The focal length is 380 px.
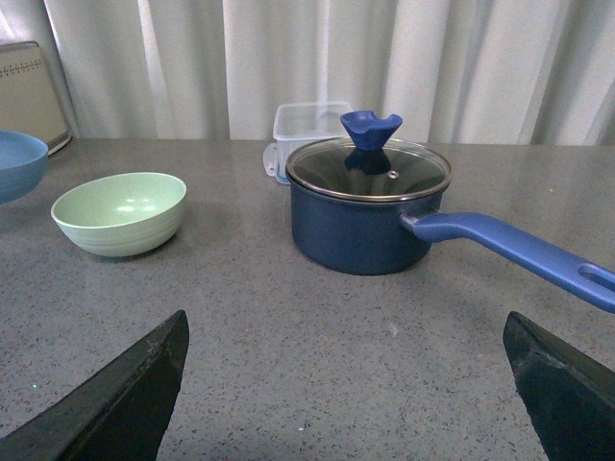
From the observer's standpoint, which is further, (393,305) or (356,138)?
(356,138)

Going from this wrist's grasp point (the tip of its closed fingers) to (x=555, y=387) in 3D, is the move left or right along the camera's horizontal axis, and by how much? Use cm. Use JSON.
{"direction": "right", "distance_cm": 4.5}

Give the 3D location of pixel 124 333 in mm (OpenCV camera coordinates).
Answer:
(-153, 82, 317)

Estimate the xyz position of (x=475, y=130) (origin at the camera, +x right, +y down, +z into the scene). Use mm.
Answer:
(325, -205, 740)

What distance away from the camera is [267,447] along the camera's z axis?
236mm

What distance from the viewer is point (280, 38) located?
2.241 ft

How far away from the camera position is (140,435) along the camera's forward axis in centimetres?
7.7

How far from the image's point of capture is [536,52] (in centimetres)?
66.3

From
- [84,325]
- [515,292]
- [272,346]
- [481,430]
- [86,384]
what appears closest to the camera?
[86,384]

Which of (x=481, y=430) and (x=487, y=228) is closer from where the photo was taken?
(x=481, y=430)

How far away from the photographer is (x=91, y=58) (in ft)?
2.272

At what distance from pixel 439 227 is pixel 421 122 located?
477 millimetres

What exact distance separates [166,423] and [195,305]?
26.9cm

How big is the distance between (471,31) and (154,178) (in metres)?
0.584

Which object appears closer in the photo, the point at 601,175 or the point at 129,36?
the point at 601,175

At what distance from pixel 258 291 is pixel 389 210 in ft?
0.472

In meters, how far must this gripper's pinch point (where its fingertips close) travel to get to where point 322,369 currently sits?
0.202

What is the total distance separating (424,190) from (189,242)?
26.2cm

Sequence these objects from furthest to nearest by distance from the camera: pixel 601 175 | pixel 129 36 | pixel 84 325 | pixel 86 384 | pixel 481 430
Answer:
pixel 129 36, pixel 601 175, pixel 84 325, pixel 481 430, pixel 86 384

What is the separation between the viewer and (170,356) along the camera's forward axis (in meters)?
0.087

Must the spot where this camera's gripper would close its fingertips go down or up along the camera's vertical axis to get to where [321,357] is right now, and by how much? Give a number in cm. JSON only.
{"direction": "down", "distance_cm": 7.3}

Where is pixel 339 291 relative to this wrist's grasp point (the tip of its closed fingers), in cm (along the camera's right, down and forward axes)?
(2.2, 3.1, 26.4)

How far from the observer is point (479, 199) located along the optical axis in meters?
0.540

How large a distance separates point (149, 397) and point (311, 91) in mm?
717

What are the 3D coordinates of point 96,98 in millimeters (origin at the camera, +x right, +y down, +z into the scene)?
(-408, -264, 731)

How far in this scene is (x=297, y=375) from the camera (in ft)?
0.926

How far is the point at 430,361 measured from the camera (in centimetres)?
29.3
